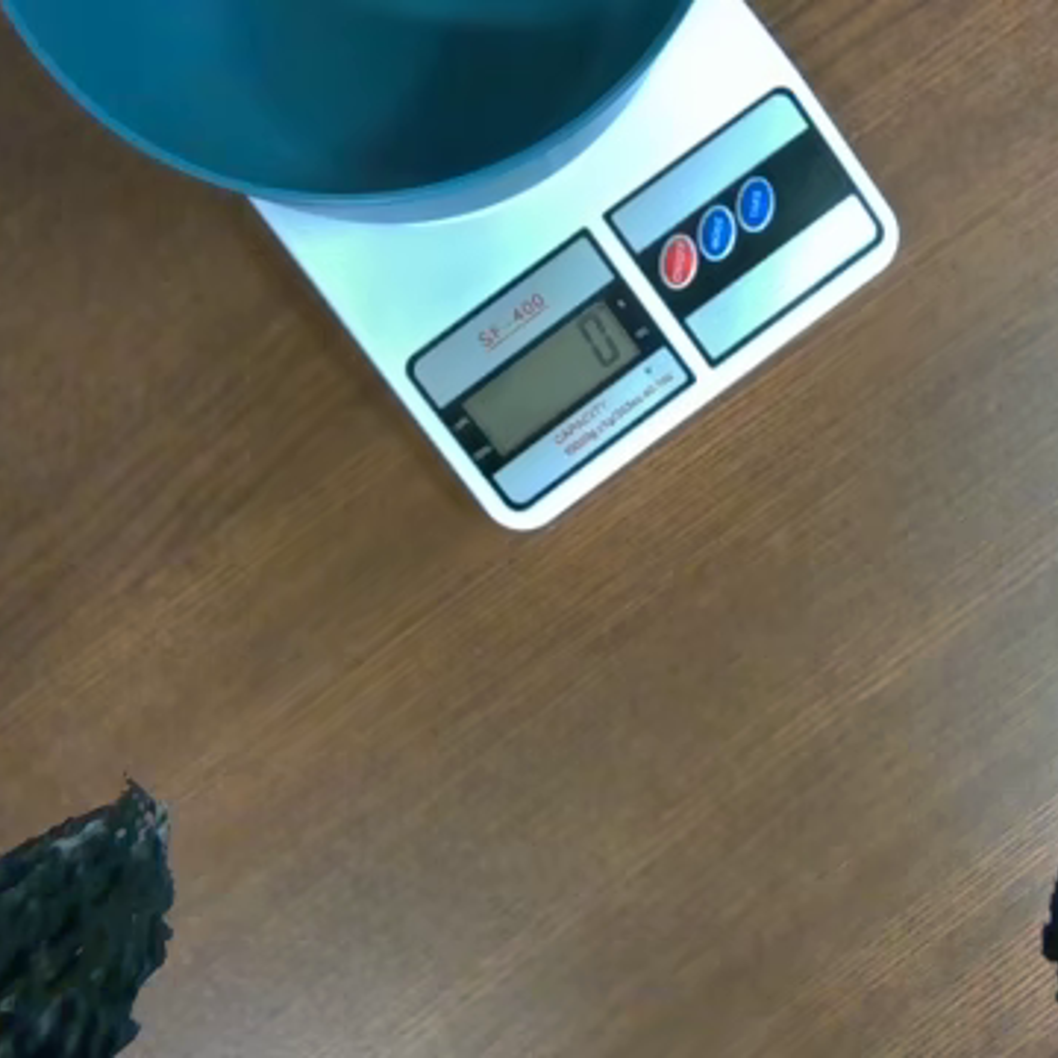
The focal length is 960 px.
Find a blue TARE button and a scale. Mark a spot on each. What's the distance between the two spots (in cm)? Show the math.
Blue TARE button: at (753, 195), depth ≈ 28.5 cm
Scale: at (562, 312), depth ≈ 28.3 cm
Gap in the image plane ≈ 6.7 cm
Depth gap = 28.5 - 28.3 = 0.2 cm
Total distance = √(gap in the image plane² + depth gap²) = √(6.7² + 0.2²) = 6.7 cm
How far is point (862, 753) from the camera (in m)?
0.30
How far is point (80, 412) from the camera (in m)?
0.30
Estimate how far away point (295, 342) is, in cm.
30.1
